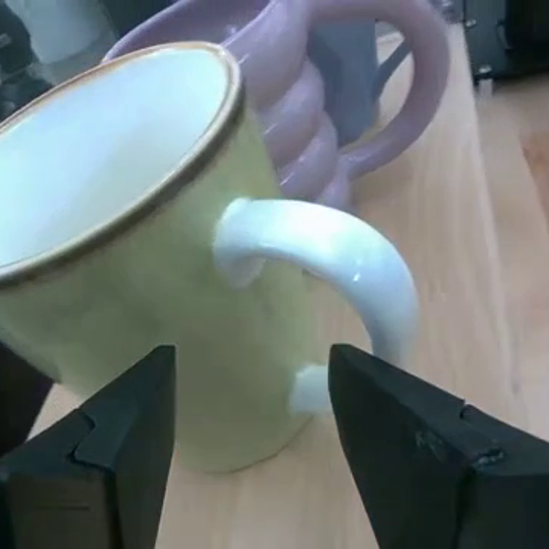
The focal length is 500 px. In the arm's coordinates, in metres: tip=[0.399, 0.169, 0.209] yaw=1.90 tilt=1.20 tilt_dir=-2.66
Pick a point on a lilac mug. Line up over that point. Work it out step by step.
Lilac mug: at (260, 28)
Going straight down, the gripper lands at: (324, 497)
Error right in the picture ≈ 0.019 m (as if seen from straight overhead; perspective puts the point's pixel left of the landing spot)
Error up in the picture ≈ 0.123 m
Picture right, in the arm's axes = (cos(yaw), sin(yaw)) = (cos(1.90), sin(1.90)) = (-0.323, 0.946)
Picture up, in the arm's axes = (-sin(yaw), cos(yaw)) = (-0.946, -0.323)
Move = error right × picture right + error up × picture up = 0.019 × (-0.323, 0.946) + 0.123 × (-0.946, -0.323) = (-0.122, -0.022) m
Goal = tip + move = (0.399, 0.169) + (-0.122, -0.022) = (0.277, 0.147) m
Length of the move = √((-0.122)² + (-0.022)²) = 0.124 m
Lined up already (within 0.02 m)? 0.124 ≥ 0.02, so no
